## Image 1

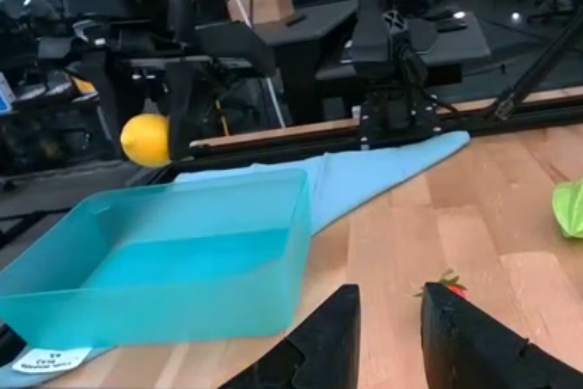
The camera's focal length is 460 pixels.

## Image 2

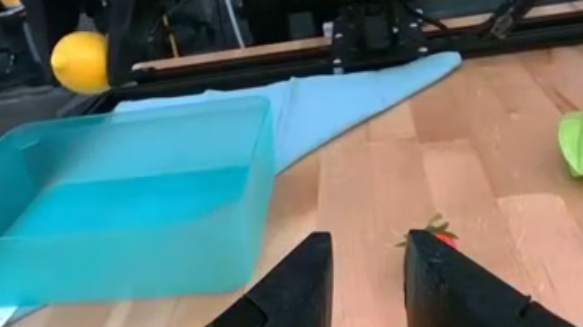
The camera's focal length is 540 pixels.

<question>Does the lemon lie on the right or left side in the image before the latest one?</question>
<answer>left</answer>
